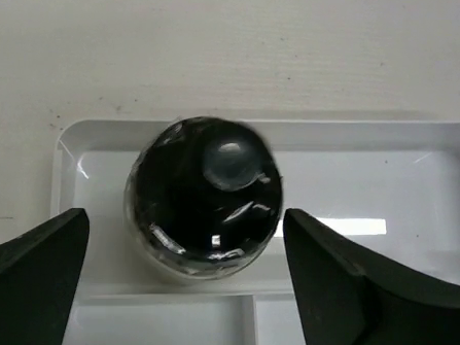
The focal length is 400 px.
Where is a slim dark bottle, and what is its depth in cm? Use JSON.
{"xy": [203, 194], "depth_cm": 12.6}
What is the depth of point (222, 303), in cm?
23.7
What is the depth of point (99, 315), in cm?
23.1
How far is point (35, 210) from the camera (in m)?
0.25
